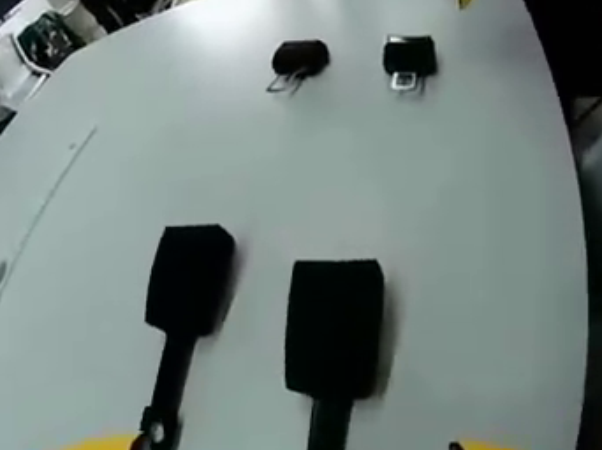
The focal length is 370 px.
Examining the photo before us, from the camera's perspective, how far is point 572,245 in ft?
0.633

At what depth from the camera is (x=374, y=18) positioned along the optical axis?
41.0 cm

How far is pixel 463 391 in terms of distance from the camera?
0.171m

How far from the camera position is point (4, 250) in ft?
1.329

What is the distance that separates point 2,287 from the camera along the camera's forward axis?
36.0 cm

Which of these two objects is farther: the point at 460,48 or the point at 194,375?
the point at 460,48

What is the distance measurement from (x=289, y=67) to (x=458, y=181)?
213 millimetres

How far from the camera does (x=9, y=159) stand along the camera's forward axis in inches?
23.71

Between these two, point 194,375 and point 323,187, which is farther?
point 323,187

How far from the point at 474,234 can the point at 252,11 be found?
51.5 centimetres

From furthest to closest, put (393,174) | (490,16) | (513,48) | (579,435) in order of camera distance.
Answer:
(490,16)
(513,48)
(393,174)
(579,435)

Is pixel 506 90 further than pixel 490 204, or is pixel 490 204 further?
pixel 506 90

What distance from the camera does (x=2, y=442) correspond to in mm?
235

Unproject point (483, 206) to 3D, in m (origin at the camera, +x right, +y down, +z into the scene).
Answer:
(0.121, -0.014, 0.228)

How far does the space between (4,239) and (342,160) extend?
0.488 m

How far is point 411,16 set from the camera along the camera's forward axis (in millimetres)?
393

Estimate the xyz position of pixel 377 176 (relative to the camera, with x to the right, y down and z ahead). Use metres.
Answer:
(0.055, -0.036, 0.266)

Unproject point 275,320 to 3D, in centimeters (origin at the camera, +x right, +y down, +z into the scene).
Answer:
(-1.6, 6.0, 22.7)

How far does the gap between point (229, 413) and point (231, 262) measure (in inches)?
4.17

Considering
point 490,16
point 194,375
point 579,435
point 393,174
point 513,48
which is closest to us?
point 579,435

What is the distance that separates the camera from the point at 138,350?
0.246m

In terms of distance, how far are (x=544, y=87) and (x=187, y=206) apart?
340 millimetres

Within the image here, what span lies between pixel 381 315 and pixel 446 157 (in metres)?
0.138
